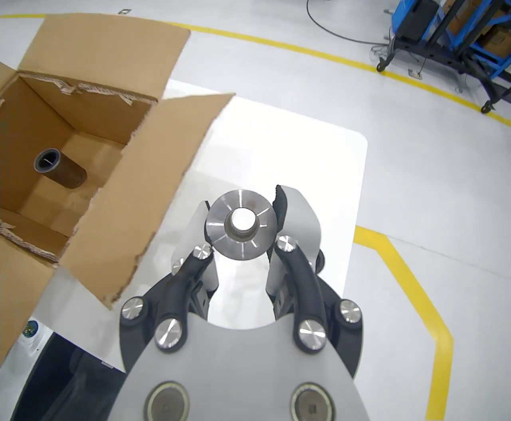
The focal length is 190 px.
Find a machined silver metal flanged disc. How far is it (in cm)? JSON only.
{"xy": [242, 219], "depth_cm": 9.9}
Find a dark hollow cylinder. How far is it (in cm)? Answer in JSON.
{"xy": [50, 162], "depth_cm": 34.0}
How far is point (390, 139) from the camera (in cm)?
120.1
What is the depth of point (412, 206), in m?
1.023
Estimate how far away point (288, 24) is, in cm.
172.2
